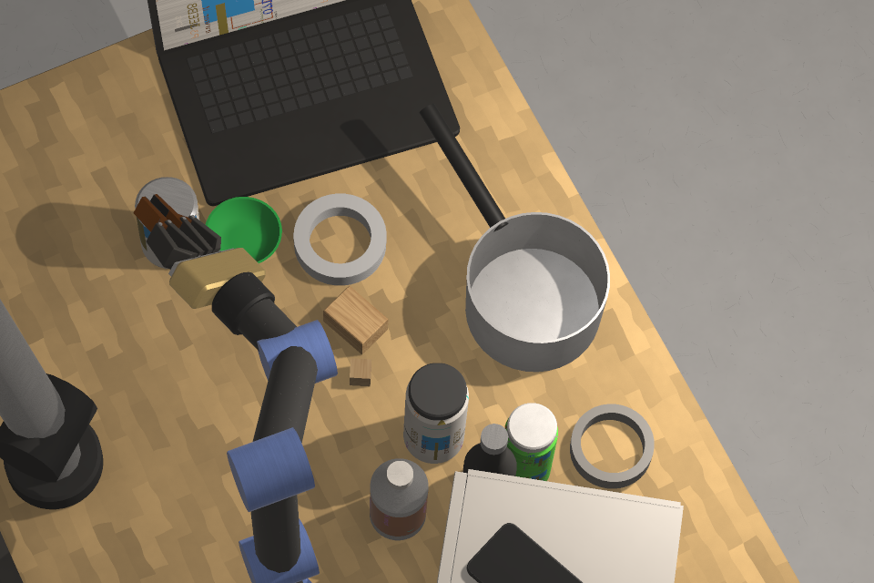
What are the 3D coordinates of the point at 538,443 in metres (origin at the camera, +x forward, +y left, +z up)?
(2.922, -0.114, -0.171)

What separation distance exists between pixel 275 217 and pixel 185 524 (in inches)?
15.70

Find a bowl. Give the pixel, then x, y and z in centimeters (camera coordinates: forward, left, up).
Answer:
(247, 226), at (317.6, 23.3, 8.0)

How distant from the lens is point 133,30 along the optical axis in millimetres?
4272

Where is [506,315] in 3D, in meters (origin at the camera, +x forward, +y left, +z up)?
(3.138, -0.084, -0.029)

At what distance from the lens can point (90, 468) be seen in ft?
9.871

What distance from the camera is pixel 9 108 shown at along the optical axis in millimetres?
3236

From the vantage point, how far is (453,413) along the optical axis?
2.929 m

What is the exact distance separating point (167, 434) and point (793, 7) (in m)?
1.687

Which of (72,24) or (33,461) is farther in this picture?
(72,24)

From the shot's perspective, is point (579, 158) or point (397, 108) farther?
point (579, 158)

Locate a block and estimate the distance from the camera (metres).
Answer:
[355, 320], 3.097 metres

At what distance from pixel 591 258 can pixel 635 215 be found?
1056 millimetres

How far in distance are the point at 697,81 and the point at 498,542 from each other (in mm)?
1637

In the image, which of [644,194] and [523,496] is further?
[644,194]

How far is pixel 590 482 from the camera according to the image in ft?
10.031

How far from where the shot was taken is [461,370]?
3.112 m

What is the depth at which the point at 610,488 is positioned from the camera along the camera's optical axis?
3.057 m

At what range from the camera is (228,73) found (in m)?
3.253
